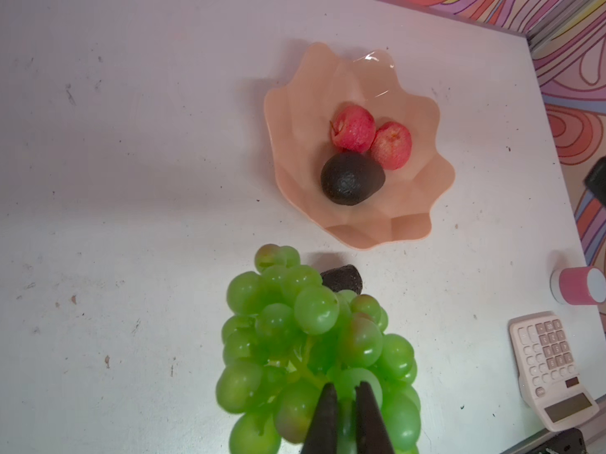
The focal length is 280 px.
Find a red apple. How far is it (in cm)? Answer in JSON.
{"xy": [354, 125], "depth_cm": 34.3}
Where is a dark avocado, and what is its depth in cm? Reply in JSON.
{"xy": [352, 174], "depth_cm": 33.2}
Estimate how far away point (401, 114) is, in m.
0.401
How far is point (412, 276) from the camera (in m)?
0.405
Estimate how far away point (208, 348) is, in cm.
29.7
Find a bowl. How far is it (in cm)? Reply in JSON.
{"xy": [333, 81], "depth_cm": 36.3}
